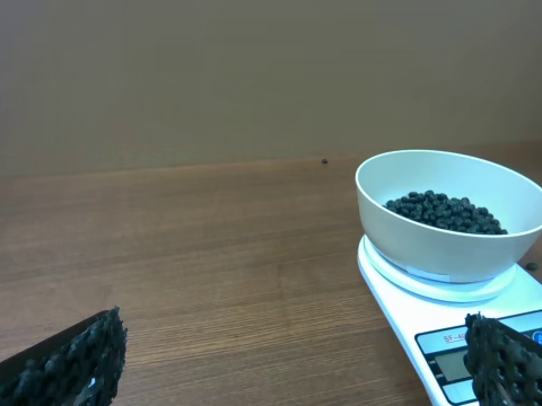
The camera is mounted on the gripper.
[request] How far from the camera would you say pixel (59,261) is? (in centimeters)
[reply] 40.3cm
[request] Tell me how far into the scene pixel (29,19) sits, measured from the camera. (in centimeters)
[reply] 49.5cm
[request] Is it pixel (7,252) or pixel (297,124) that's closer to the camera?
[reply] Pixel (7,252)
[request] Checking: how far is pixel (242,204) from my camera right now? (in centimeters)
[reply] 49.6cm
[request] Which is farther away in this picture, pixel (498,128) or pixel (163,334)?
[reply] Pixel (498,128)
